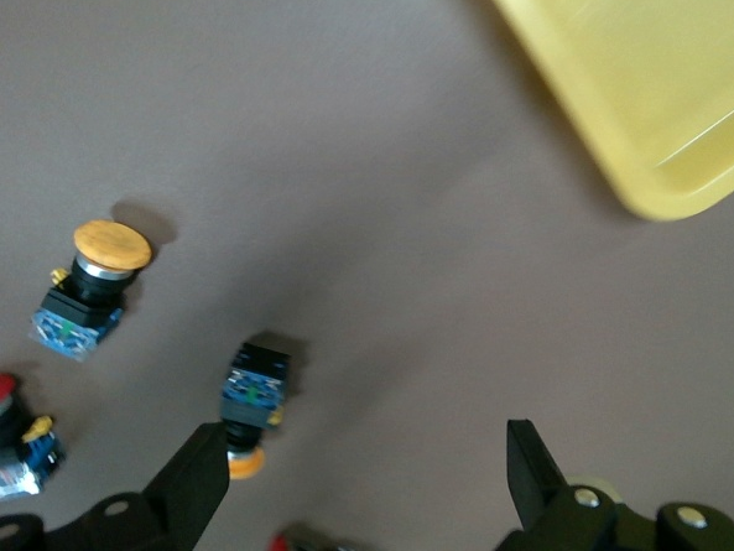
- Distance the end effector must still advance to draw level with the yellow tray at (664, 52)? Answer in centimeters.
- 11.4 cm
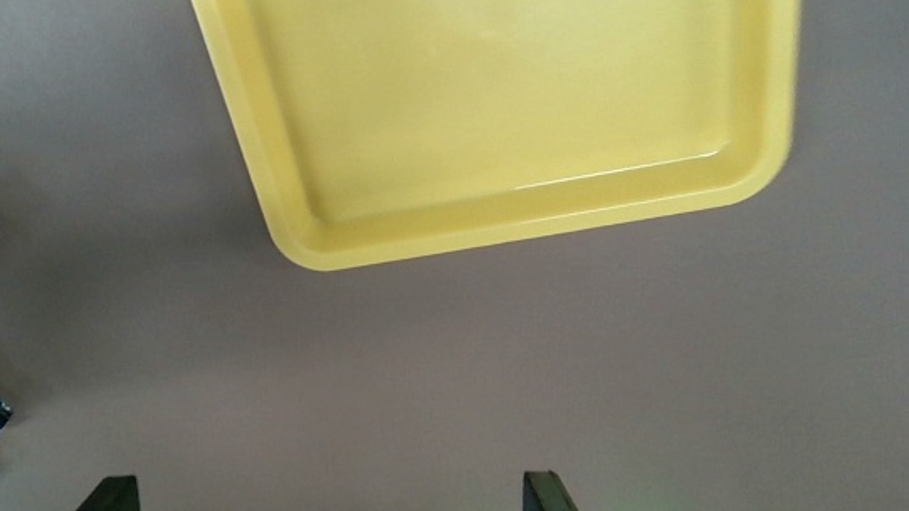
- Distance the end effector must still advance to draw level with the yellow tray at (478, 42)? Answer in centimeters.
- 25.8 cm
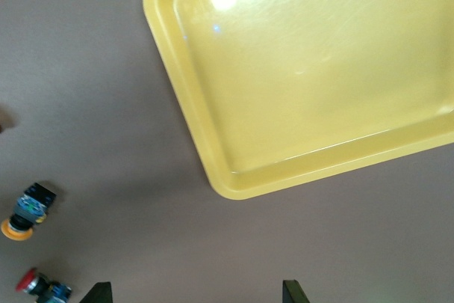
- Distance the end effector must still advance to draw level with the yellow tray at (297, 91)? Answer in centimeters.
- 18.7 cm
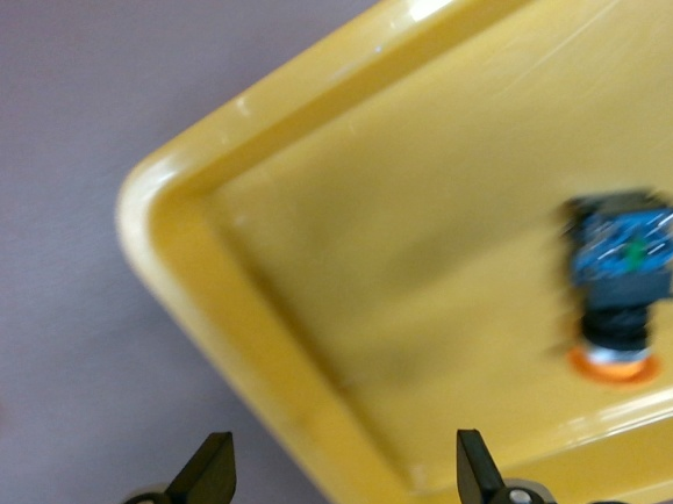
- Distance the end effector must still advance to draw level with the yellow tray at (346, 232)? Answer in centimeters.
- 5.0 cm
